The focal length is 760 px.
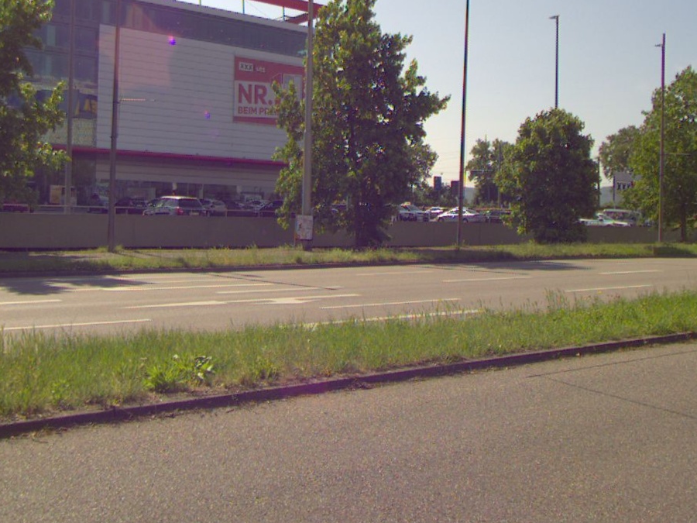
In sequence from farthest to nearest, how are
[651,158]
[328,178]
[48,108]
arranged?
[651,158] > [328,178] > [48,108]

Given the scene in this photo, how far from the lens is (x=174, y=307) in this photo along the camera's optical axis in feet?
34.8

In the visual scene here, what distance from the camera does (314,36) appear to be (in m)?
31.5

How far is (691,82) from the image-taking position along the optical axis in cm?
4711

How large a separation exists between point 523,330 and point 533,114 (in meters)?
33.8

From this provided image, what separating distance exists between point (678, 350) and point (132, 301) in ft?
23.8

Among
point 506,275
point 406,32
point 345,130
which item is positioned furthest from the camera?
point 345,130

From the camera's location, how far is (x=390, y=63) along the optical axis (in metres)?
29.7

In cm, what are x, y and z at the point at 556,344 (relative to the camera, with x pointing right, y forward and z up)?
(198, 782, -75)

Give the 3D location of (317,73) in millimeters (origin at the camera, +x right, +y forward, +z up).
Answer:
(-1234, 30131, 7235)

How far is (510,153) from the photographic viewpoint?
40509mm

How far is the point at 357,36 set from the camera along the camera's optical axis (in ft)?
93.3

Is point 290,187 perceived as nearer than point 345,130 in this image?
Yes

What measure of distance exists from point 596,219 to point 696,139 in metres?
9.21

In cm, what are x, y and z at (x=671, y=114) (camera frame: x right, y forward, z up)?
(1904, 4792, 856)

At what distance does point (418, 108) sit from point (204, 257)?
12.8 metres

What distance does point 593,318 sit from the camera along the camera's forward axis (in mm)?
9009

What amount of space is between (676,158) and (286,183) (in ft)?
83.9

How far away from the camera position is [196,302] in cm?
1138

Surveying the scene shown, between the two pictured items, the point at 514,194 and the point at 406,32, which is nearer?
the point at 406,32

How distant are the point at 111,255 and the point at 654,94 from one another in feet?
132

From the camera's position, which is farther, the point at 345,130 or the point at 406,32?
the point at 345,130

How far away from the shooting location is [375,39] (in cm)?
3054
